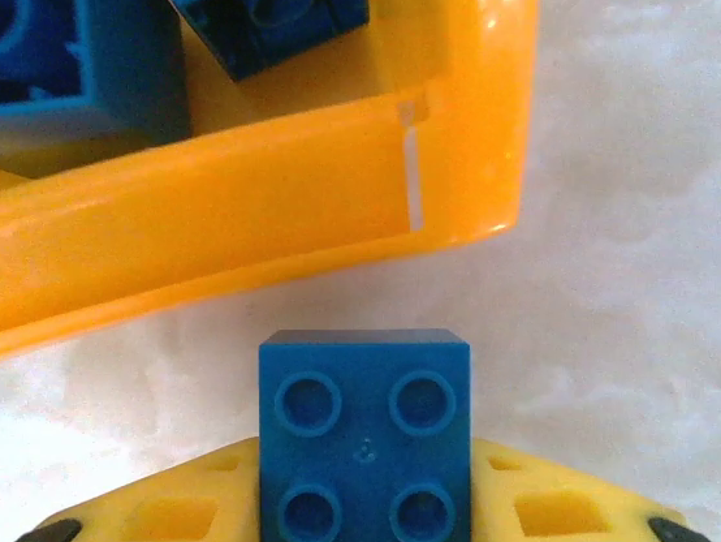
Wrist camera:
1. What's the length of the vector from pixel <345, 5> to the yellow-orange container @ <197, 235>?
5.7 centimetres
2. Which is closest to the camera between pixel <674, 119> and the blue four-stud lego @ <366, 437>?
The blue four-stud lego @ <366, 437>
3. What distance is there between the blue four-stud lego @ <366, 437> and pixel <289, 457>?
1.2 centimetres
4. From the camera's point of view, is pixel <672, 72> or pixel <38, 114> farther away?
Pixel <672, 72>
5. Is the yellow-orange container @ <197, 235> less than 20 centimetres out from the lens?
Yes
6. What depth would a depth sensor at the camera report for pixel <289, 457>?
7.4 centimetres
